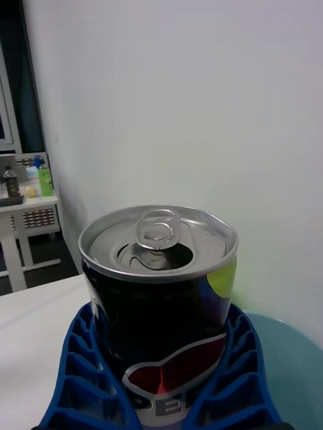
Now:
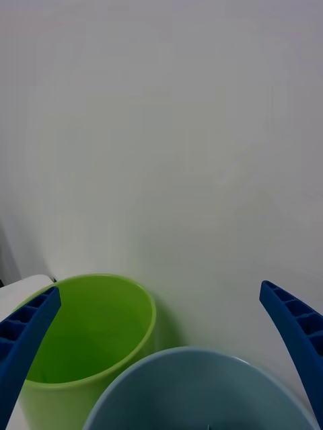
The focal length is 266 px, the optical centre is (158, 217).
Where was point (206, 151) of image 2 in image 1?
[270, 169]
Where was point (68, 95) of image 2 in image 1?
[165, 123]
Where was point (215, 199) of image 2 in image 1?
[275, 204]
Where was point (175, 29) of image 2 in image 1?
[253, 87]
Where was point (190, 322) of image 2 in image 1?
[250, 301]
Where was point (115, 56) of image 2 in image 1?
[207, 100]
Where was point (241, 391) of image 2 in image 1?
[286, 349]
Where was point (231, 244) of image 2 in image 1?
[285, 237]
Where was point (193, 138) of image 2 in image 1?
[261, 159]
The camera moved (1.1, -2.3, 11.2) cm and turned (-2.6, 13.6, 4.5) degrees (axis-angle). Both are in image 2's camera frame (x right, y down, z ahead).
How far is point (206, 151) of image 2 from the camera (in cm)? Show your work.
In image 1: (270, 169)
Lens distortion: small
With the camera's turn undone = (270, 169) rotated by (2.6, -13.6, -4.5) degrees = (198, 154)
Parallax in x = 198 − 206 = -8 px, too small to triangulate
Estimated depth ≈ 22.5 cm
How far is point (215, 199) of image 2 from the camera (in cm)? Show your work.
In image 1: (275, 204)
Lens distortion: small
With the camera's turn undone = (275, 204) rotated by (2.6, -13.6, -4.5) degrees = (204, 187)
Parallax in y = 187 − 199 = -12 px
Pixels from centre = 187 − 217 = -30 px
Depth = (focal length × move down − pixels from centre × move ahead) / parallax = (266 × (-2.3) − (-30) × 11.2) / (-12) = (-611.8 − (-336)) / (-12) = -275.8 / (-12) = 23.0 cm
